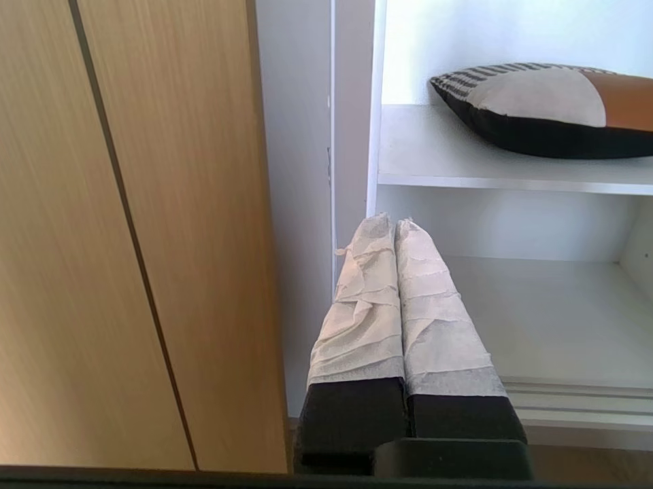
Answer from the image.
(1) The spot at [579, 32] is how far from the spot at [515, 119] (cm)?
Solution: around 46.0 cm
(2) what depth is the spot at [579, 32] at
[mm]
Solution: around 962 mm
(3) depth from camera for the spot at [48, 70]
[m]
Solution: around 0.537 m
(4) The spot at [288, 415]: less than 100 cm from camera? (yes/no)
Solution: yes
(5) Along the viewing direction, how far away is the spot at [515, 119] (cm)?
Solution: around 70.2 cm
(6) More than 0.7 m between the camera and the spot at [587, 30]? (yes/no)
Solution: yes
